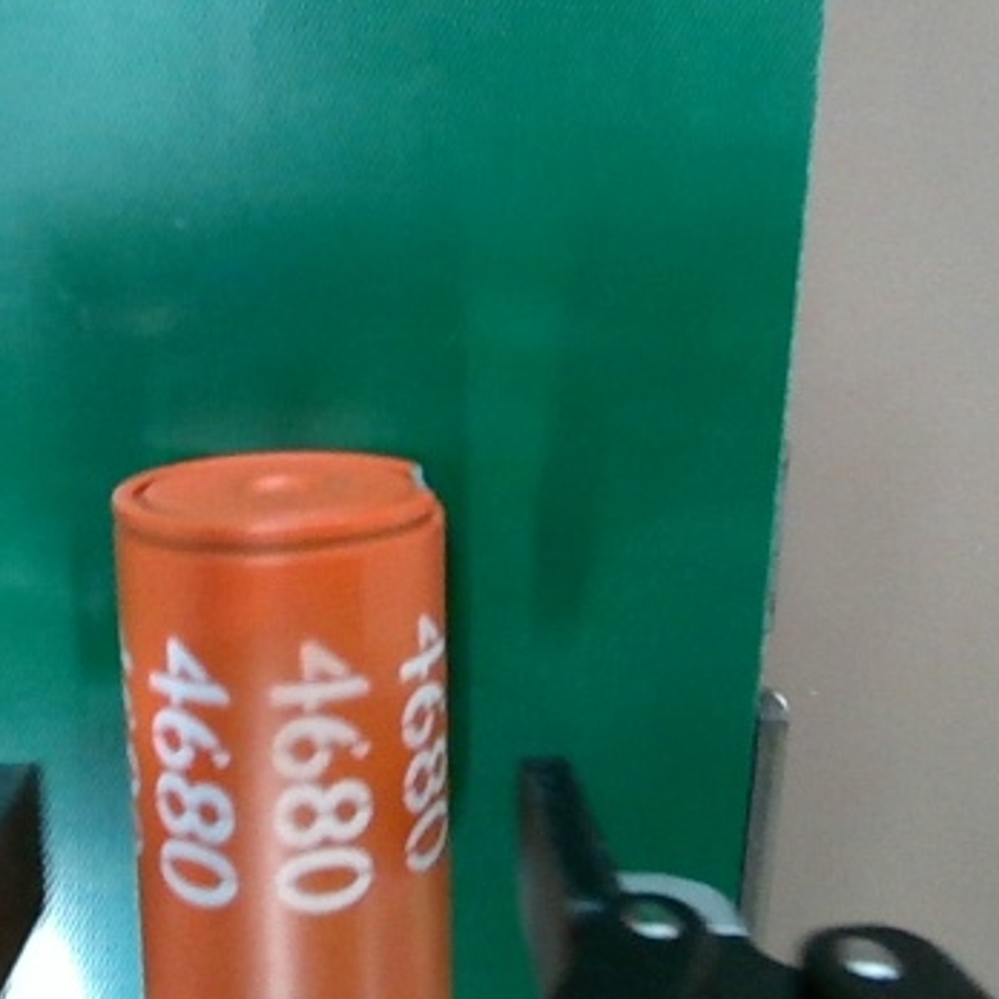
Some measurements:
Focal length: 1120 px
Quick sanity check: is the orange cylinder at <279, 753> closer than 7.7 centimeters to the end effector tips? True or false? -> True
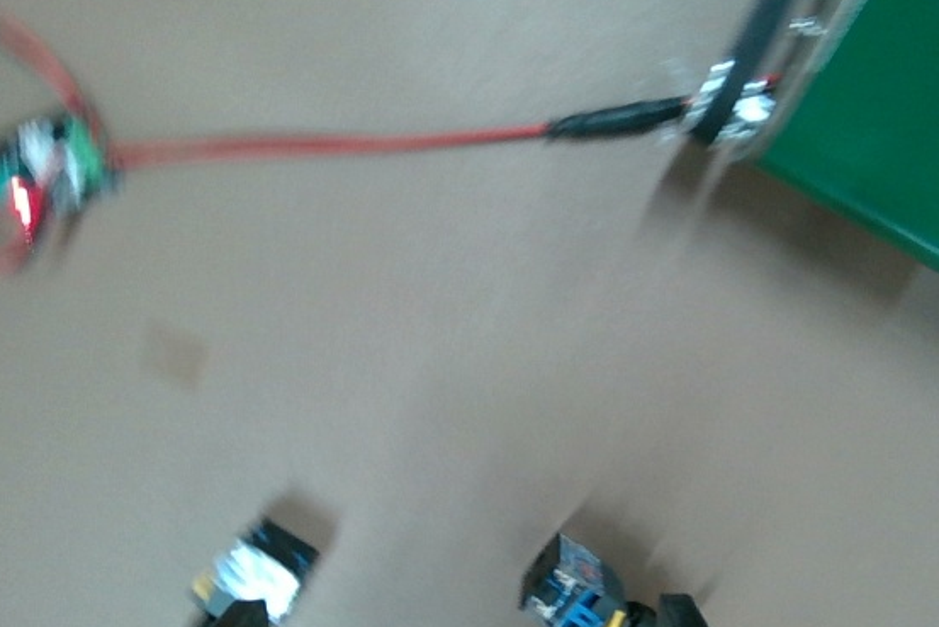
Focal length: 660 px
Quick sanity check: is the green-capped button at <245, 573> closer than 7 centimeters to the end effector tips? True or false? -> False
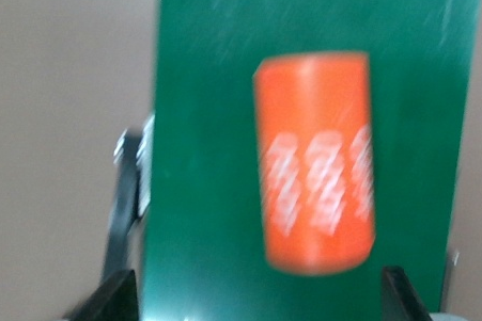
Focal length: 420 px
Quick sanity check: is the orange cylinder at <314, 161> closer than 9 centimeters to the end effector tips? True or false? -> True
